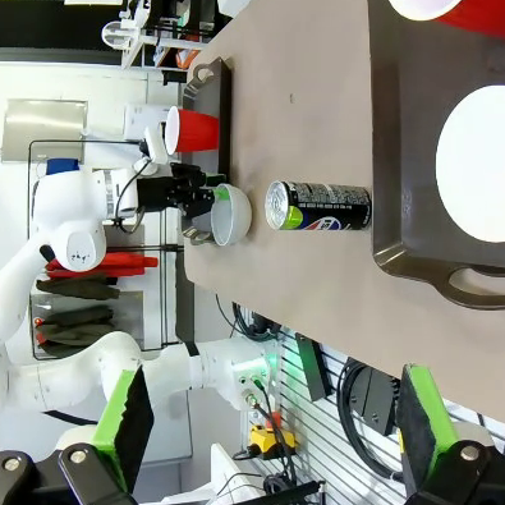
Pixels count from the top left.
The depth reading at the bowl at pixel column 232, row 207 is 82.1 cm.
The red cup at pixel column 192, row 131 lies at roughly 91.9 cm from the camera.
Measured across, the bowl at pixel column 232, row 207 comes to 7.7 cm.
